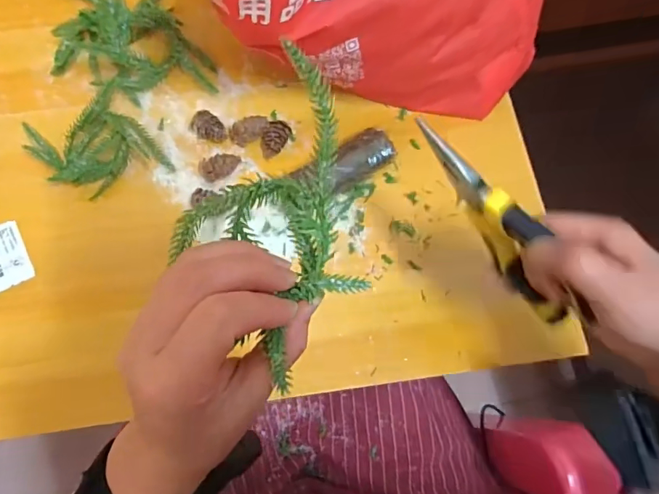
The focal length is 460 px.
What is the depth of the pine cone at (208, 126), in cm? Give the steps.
Endpoints: (189, 128), (226, 128)
Real size: about 3.4 cm
Size in pixels = 226 - 189 = 37 px
Depth = focal length * real size / size in pixels = 460 * 3.4 / 37 = 42.3 cm
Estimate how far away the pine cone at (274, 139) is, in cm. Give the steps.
Endpoints: (271, 120), (271, 158)
Real size: about 3.4 cm
Size in pixels = 158 - 120 = 38 px
Depth = focal length * real size / size in pixels = 460 * 3.4 / 38 = 41.2 cm
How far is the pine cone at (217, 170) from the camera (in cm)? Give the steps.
Endpoints: (201, 176), (239, 156)
Real size: about 3.9 cm
Size in pixels = sqrt((239 - 201)^2 + (176 - 156)^2) = 43 px
Depth = focal length * real size / size in pixels = 460 * 3.9 / 43 = 41.7 cm
